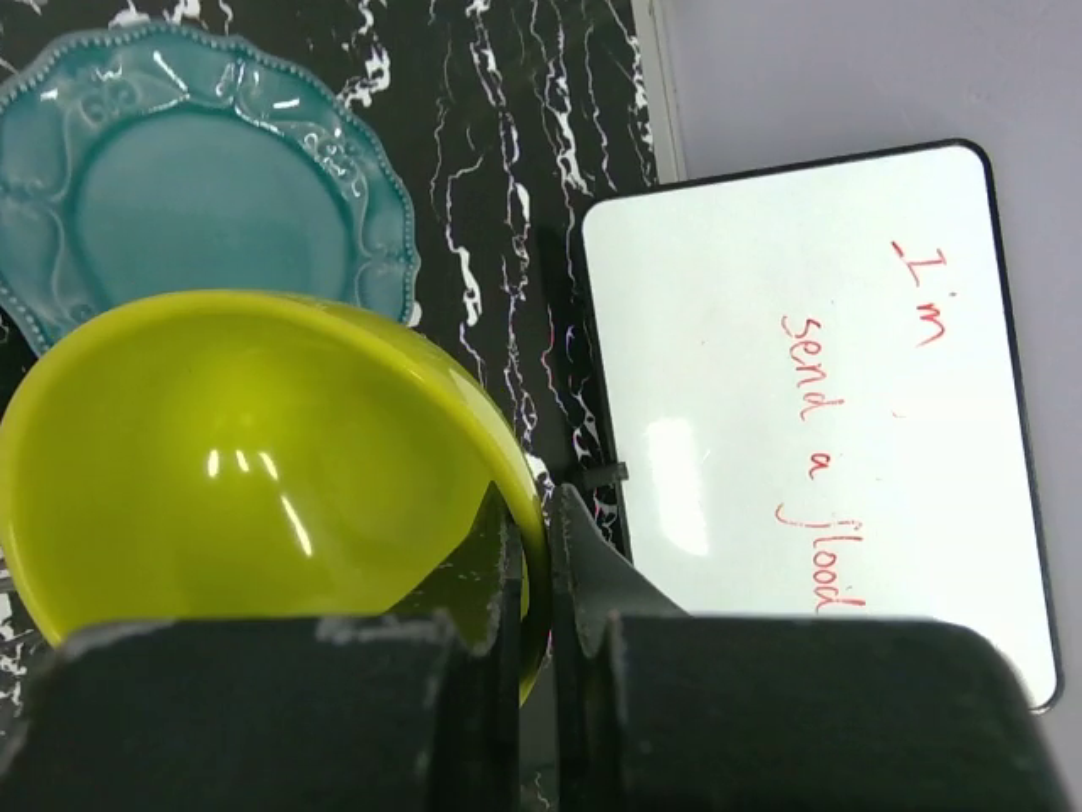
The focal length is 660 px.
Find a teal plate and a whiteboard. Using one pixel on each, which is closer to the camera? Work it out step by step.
Teal plate: pixel (174, 159), depth: about 33.6 cm
Whiteboard: pixel (805, 339), depth: about 47.2 cm
Comparison: 33.6 < 47.2
Closer to the camera: teal plate
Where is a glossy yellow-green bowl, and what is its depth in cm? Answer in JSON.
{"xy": [220, 452], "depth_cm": 16.3}
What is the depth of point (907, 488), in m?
0.472
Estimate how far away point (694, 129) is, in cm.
65.3
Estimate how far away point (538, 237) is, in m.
0.482
